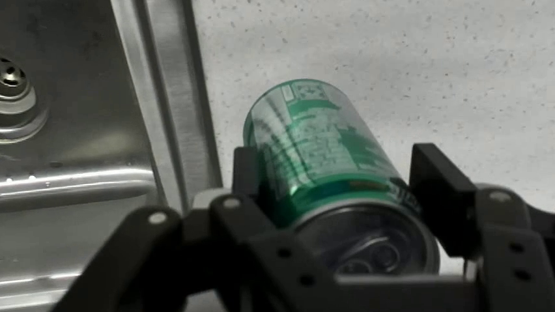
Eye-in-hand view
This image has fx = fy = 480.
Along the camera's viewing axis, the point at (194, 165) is thirty-seven centimetres out.
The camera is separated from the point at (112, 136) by forty-nine centimetres.
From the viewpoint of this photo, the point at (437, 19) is thirty-two centimetres away.
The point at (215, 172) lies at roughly thirty-eight centimetres from the camera.
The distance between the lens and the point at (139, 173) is fifty centimetres.
